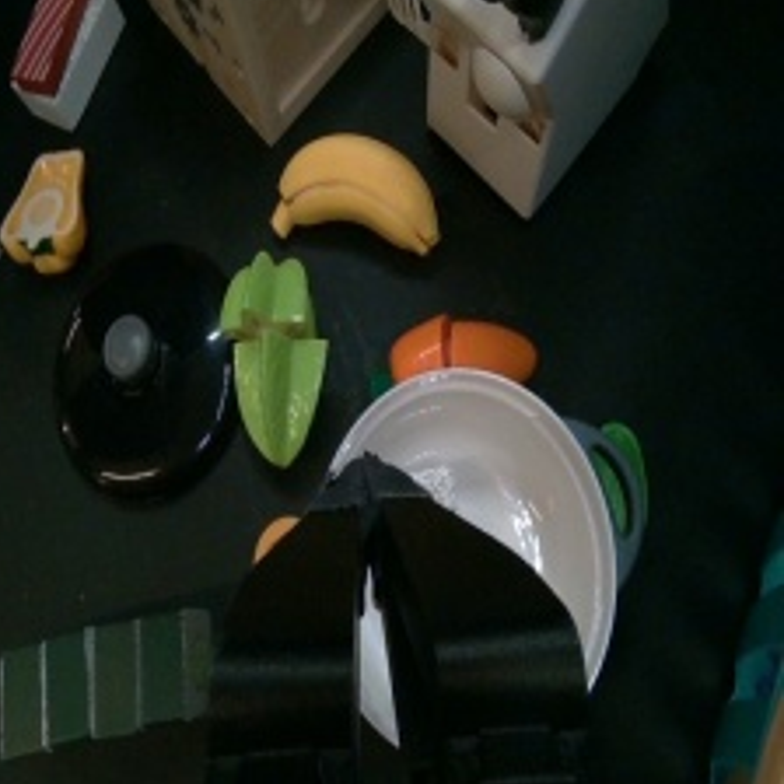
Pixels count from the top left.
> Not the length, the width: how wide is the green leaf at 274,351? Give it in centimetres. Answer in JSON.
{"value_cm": 4.5}
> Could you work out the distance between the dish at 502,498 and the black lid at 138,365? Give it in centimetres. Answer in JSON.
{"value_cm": 18.6}
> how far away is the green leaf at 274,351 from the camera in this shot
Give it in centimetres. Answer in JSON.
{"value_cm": 26.0}
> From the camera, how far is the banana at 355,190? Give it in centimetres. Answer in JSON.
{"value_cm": 29.6}
